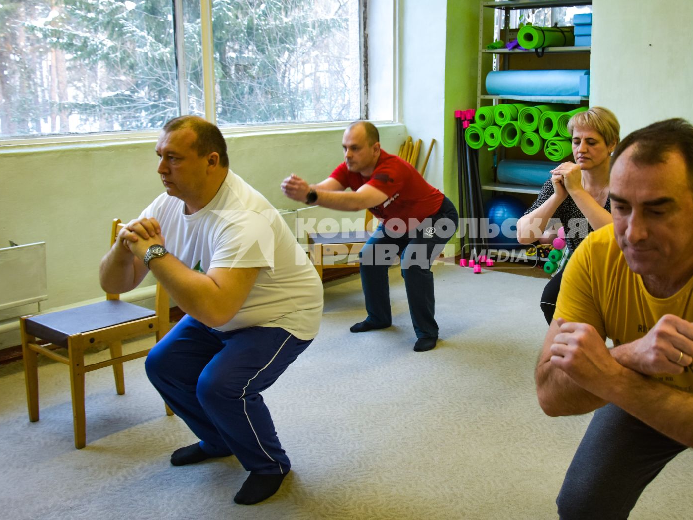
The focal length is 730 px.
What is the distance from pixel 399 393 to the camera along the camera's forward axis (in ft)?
10.5

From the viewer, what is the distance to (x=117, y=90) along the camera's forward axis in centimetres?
405

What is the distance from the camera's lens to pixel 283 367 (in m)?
2.39

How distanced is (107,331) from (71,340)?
0.13 m

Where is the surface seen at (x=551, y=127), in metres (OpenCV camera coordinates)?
(1.49, -0.96, 5.16)

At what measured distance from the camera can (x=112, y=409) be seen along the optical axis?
3.11 metres

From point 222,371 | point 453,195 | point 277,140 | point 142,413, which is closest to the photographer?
point 222,371

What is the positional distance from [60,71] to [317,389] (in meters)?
2.08

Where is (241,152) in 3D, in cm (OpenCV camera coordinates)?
(-64, -66, 449)

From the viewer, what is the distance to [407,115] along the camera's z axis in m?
5.77

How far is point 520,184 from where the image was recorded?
561cm

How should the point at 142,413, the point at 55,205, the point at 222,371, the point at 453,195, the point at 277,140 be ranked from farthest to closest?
the point at 453,195 > the point at 277,140 > the point at 55,205 > the point at 142,413 > the point at 222,371

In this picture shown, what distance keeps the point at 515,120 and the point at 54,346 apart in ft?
11.4

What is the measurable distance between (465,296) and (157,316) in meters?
2.37

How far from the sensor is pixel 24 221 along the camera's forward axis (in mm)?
3551

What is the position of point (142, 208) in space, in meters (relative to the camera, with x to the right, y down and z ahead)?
(-1.10, -0.28, 4.02)

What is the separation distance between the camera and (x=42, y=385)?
340 centimetres

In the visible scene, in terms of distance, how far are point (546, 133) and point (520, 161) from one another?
45 cm

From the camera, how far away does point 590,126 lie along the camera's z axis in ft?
8.96

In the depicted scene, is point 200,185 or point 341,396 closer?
point 200,185

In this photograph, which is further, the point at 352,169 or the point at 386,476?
the point at 352,169

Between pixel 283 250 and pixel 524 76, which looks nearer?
pixel 283 250

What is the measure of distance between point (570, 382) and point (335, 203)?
2.02 m
